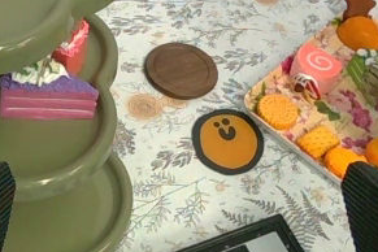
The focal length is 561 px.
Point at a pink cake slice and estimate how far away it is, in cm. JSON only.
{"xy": [44, 92], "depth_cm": 41.0}
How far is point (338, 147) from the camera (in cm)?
64.6
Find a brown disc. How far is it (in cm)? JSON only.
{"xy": [180, 69], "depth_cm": 67.8}
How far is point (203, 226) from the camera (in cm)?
54.9
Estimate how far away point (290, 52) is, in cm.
74.6
